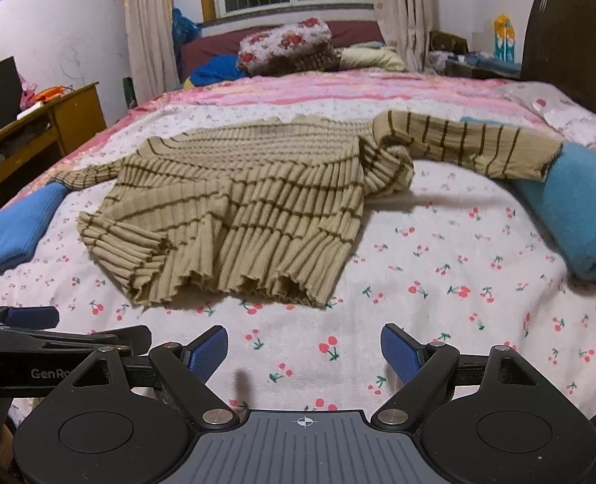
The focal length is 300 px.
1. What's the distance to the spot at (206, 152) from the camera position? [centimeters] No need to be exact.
Its depth is about 43 centimeters.
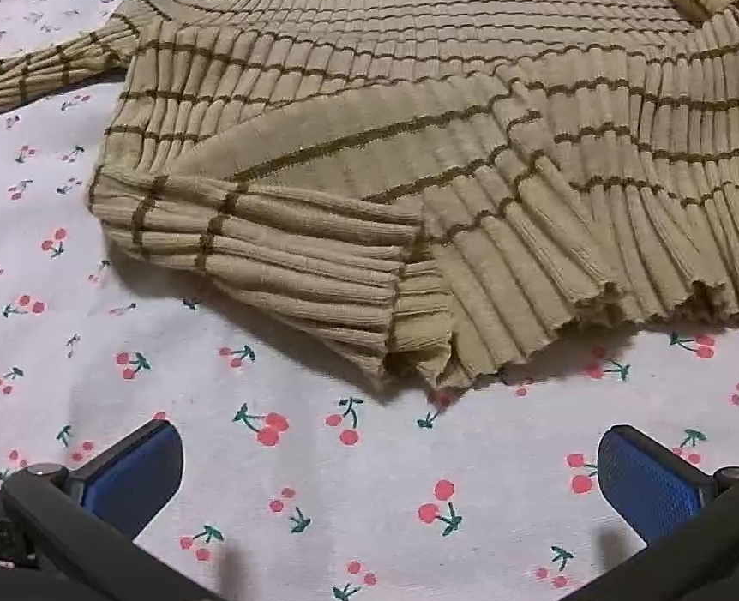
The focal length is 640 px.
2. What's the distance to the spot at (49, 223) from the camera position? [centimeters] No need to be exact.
Its depth is about 28 centimeters.
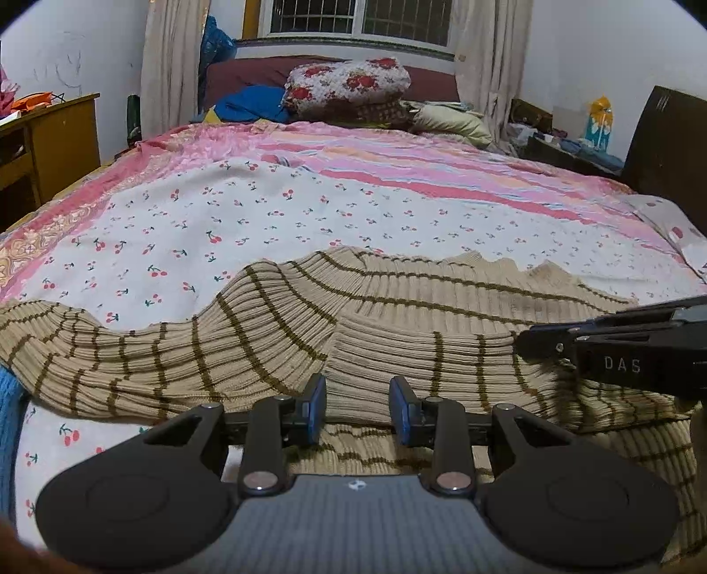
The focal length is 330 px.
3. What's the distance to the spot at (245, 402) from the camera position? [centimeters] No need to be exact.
Its depth is about 14 centimeters.
